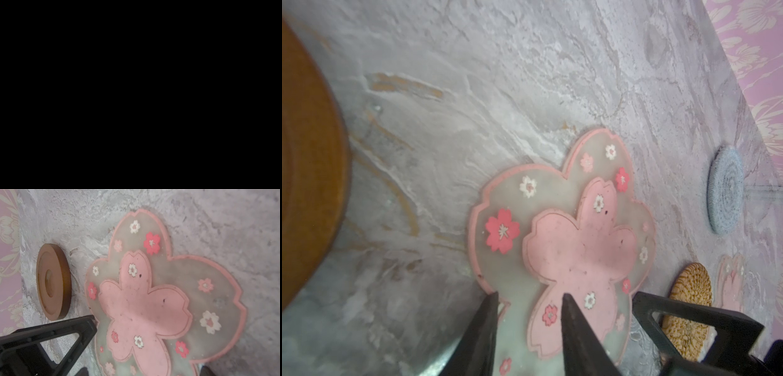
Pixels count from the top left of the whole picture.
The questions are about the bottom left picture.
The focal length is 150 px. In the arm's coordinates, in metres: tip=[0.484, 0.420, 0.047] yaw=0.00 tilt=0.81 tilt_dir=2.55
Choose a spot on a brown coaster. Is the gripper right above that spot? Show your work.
Brown coaster: pixel (54, 282)
Where the gripper would land: (163, 359)
Error right in the image ~ -0.188 m
Error up in the image ~ 0.055 m
Image right, in the arm's axes = (cos(yaw), sin(yaw)) = (cos(0.00), sin(0.00)) = (1.000, 0.000)
Image up, in the arm's axes = (-sin(yaw), cos(yaw)) = (0.000, 1.000)
Move = error right * image right + error up * image up = -0.188 * (1.000, 0.000) + 0.055 * (0.000, 1.000) = (-0.188, 0.055) m
Goal = tip + move = (0.484, 0.420) + (-0.188, 0.055) = (0.296, 0.475) m
Distance to move = sqrt((-0.188)**2 + 0.055**2) = 0.196 m
Lined up (within 0.02 m)? 0.196 >= 0.02, so no
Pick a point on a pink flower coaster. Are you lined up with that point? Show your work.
Pink flower coaster: pixel (150, 310)
Where the gripper would land: (163, 359)
Error right in the image ~ -0.011 m
Error up in the image ~ 0.034 m
Image right, in the arm's axes = (cos(yaw), sin(yaw)) = (cos(0.00), sin(0.00)) = (1.000, 0.000)
Image up, in the arm's axes = (-sin(yaw), cos(yaw)) = (0.000, 1.000)
Move = error right * image right + error up * image up = -0.011 * (1.000, 0.000) + 0.034 * (0.000, 1.000) = (-0.011, 0.034) m
Goal = tip + move = (0.484, 0.420) + (-0.011, 0.034) = (0.473, 0.454) m
Distance to move = sqrt((-0.011)**2 + 0.034**2) = 0.036 m
Lined up (within 0.02 m)? 0.036 >= 0.02, so no
